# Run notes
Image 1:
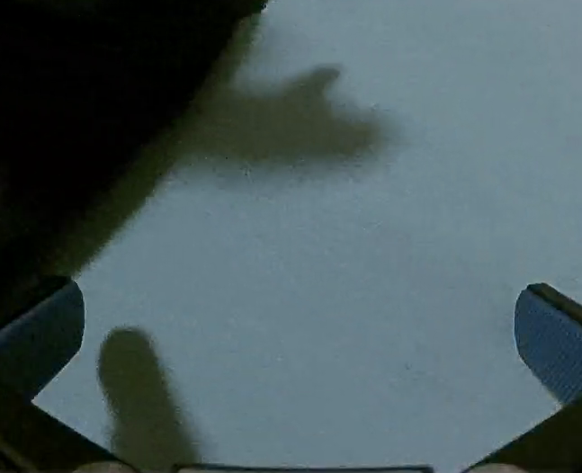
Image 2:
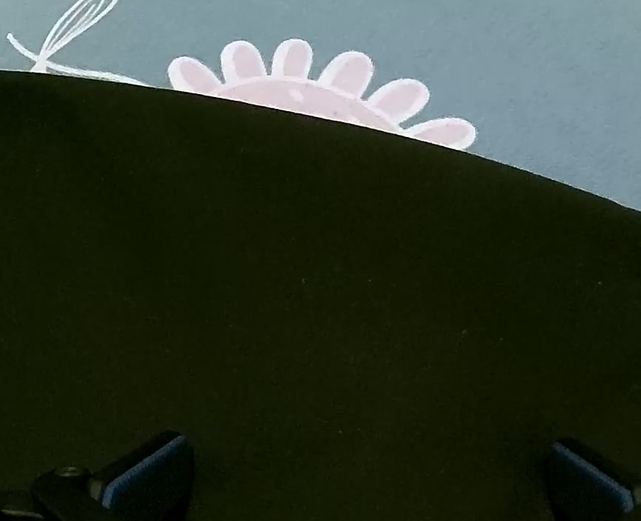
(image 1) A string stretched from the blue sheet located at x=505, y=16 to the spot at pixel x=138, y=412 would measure 0.186 m.
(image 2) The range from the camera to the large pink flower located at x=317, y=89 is 0.212 m.
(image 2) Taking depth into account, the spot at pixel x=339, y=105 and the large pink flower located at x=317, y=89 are 0.013 m apart.
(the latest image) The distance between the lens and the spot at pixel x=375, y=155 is 0.172 m.
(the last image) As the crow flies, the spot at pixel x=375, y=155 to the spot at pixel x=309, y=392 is 0.077 m.
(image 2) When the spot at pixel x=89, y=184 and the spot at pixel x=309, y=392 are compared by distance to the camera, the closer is the spot at pixel x=309, y=392.
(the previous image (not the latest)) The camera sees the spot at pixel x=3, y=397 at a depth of 0.078 m.
